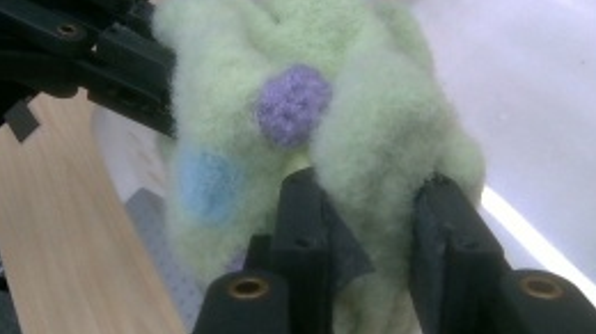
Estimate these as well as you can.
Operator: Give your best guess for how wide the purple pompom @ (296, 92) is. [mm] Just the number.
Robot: 11
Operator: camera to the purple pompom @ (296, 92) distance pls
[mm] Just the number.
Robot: 89
